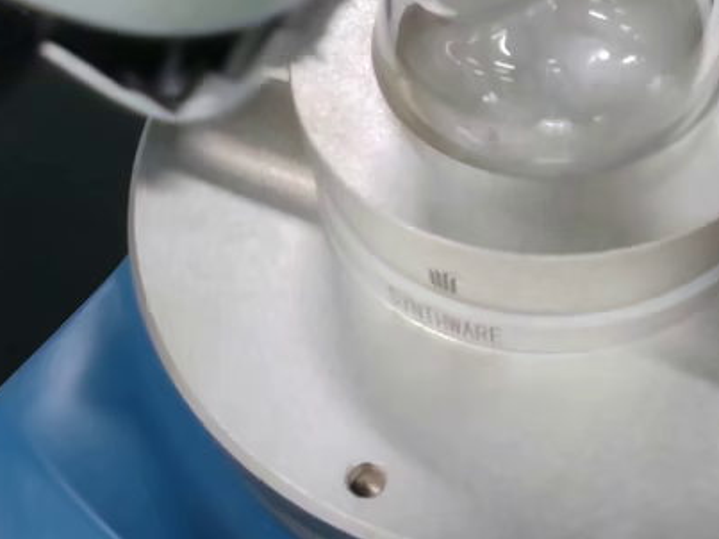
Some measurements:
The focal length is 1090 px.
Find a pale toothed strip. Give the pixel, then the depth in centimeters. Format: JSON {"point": null, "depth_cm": null}
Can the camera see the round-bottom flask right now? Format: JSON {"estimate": true}
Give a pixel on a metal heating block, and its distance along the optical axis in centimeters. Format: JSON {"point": [536, 257], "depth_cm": 14.4}
